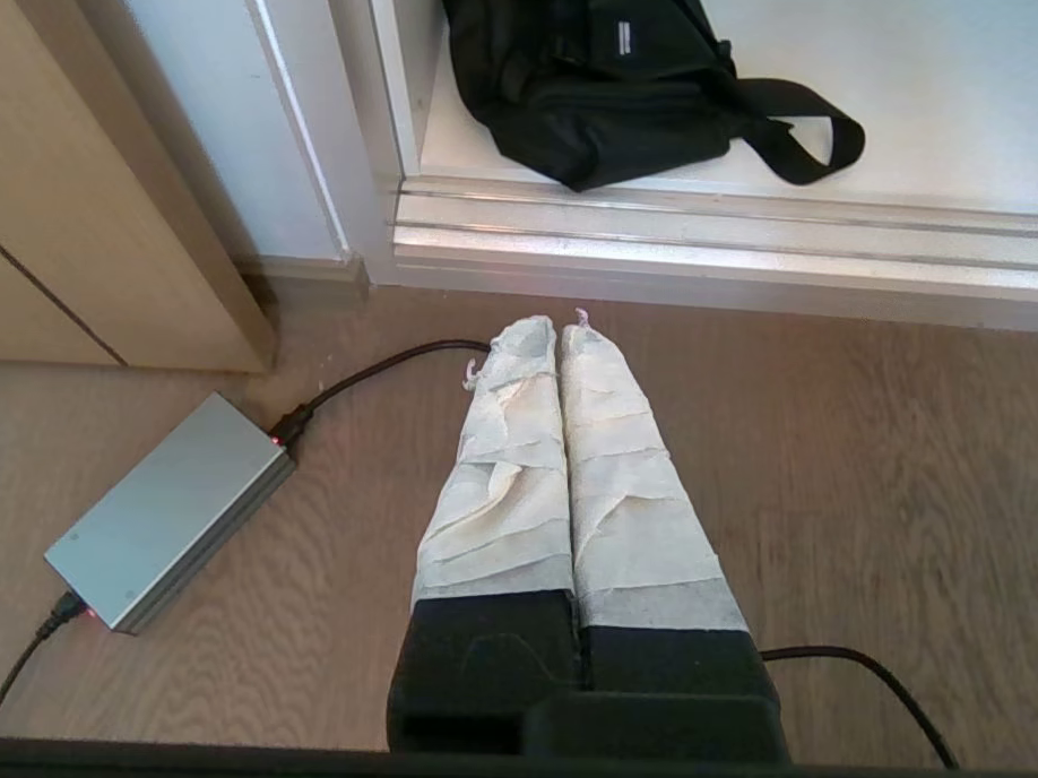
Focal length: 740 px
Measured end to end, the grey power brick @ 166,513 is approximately 21.9 cm.
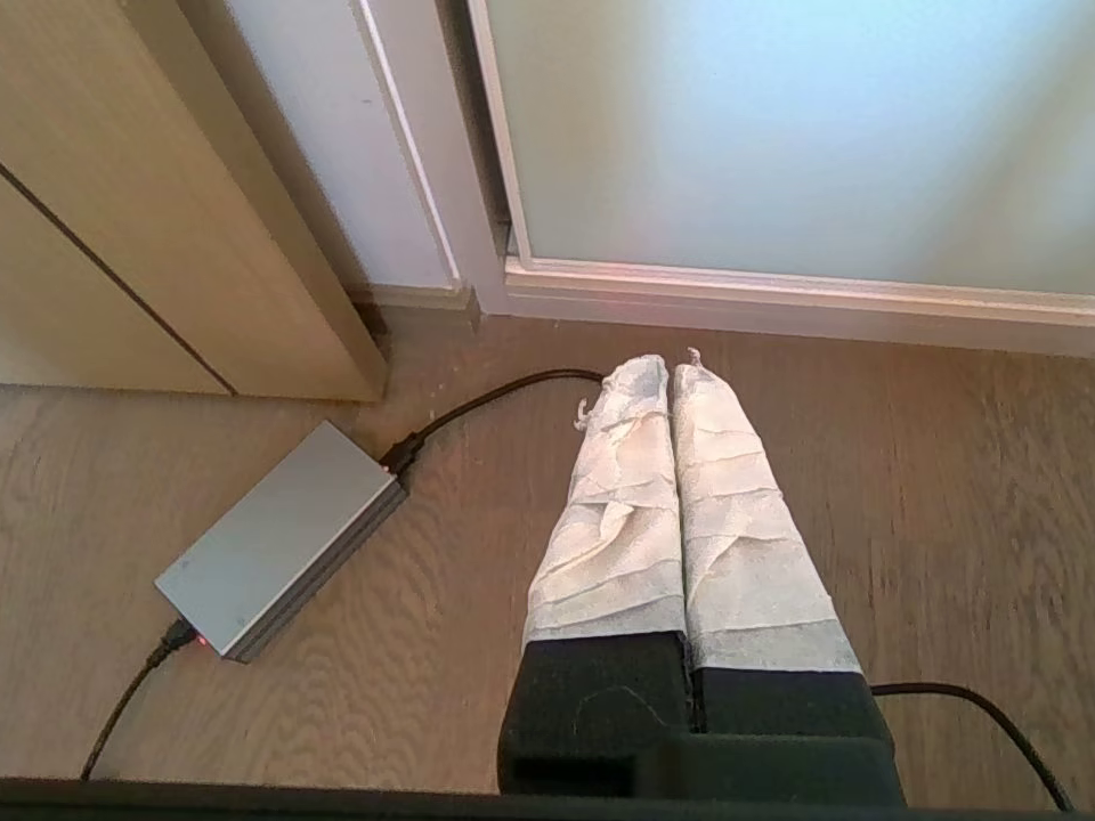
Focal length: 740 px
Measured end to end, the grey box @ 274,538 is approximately 21.7 cm.
